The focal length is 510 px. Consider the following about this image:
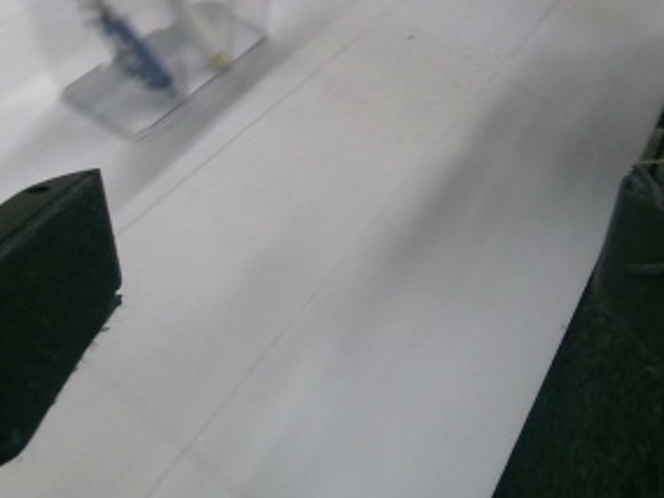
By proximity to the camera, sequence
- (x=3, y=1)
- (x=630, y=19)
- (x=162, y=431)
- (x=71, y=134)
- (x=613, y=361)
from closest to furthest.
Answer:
1. (x=162, y=431)
2. (x=613, y=361)
3. (x=71, y=134)
4. (x=3, y=1)
5. (x=630, y=19)

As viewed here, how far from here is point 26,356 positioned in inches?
2.63

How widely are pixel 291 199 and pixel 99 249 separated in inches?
7.28

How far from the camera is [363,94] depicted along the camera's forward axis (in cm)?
31.7

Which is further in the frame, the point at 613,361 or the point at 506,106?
the point at 506,106

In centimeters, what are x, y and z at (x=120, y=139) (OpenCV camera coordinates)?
(-11.4, -5.9, 26.9)

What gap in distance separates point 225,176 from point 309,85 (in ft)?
0.296

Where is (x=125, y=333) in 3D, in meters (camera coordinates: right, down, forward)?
(-0.088, 0.036, 0.214)

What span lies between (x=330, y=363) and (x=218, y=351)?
0.049 meters

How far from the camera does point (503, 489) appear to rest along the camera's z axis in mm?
217

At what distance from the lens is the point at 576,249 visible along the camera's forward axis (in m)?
0.279

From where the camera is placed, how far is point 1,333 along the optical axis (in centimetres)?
6.2

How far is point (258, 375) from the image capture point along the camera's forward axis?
21.4 cm

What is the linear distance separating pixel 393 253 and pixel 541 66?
20.6 cm

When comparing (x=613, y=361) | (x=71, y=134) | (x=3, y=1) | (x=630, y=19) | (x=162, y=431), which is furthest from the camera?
(x=630, y=19)

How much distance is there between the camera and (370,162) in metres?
0.288

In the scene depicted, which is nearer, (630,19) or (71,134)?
(71,134)

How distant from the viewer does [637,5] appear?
0.430 metres

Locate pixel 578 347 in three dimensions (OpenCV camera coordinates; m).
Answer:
(0.118, 0.047, 0.245)

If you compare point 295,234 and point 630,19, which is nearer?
point 295,234

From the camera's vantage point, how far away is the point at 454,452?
0.691ft

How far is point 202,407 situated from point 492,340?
135mm

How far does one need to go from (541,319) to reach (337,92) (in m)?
0.177
